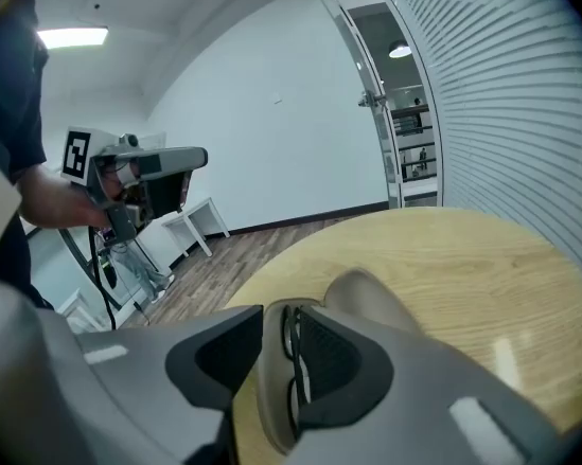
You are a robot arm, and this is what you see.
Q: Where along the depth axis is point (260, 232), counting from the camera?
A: It's about 2256 millimetres away.
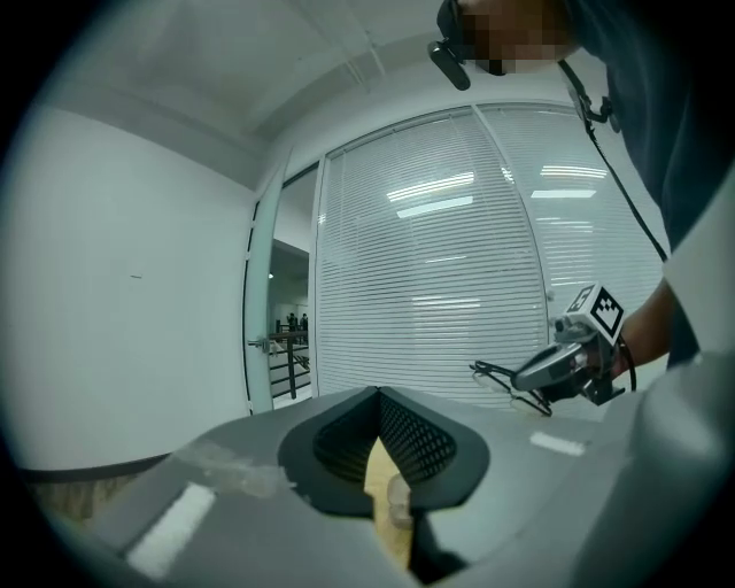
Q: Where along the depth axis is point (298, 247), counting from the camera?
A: It's about 2117 millimetres away.
